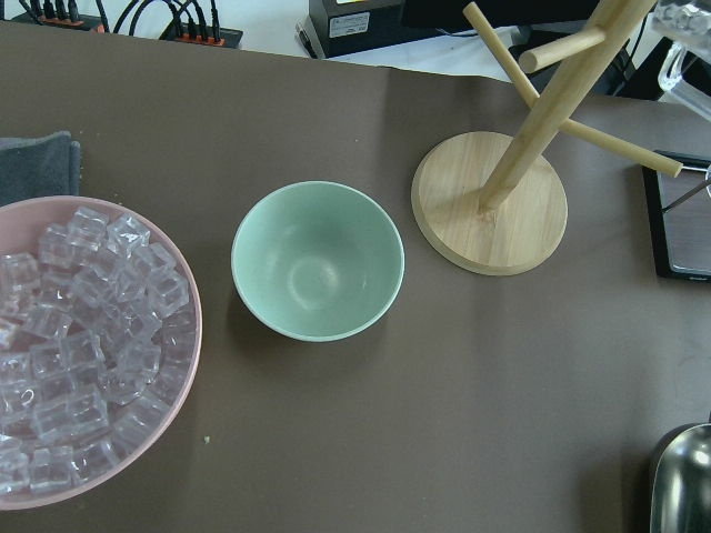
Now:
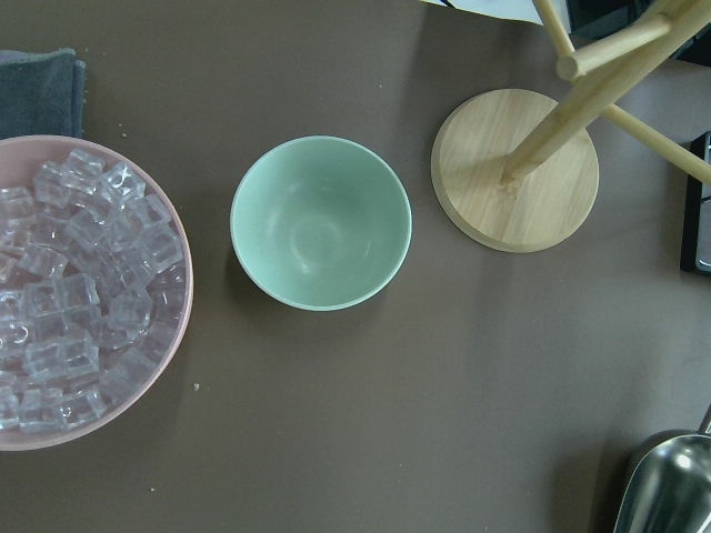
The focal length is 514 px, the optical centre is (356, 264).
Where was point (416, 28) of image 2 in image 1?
[382, 90]
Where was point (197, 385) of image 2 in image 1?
[207, 438]
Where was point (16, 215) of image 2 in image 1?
[19, 281]
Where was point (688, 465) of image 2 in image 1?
[706, 461]
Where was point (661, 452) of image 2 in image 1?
[678, 451]
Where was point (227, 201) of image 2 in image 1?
[223, 252]
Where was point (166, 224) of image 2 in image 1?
[171, 269]
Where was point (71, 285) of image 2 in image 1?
[76, 344]
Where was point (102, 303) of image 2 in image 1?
[108, 360]
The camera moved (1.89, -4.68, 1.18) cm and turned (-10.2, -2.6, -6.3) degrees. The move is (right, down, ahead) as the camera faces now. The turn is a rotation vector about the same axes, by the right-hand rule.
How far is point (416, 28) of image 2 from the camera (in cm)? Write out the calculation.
Match in image 1: (382, 90)
Lens distortion: small
With the camera's turn undone = (382, 90) rotated by (10.2, 2.6, 6.3) degrees = (434, -15)
Disparity in y = -15 - 28 = -43 px
Pixels from centre = -15 - 264 = -279 px
Depth = (focal length * move down - pixels from centre * move ahead) / disparity = (514 * (-4.68) - (-279) * 1.18) / (-43) = (-2405.52 - (-329.22)) / (-43) = -2076.3 / (-43) = 48.3 cm
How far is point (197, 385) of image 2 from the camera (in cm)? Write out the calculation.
Match in image 1: (207, 438)
Lens distortion: small
With the camera's turn undone = (207, 438) rotated by (10.2, 2.6, 6.3) degrees = (225, 325)
Disparity in y = 325 - 385 = -60 px
Pixels from centre = 325 - 264 = 61 px
Depth = (focal length * move down - pixels from centre * move ahead) / disparity = (514 * (-4.68) - 61 * 1.18) / (-60) = (-2405.52 - 71.98) / (-60) = -2477.5 / (-60) = 41.3 cm
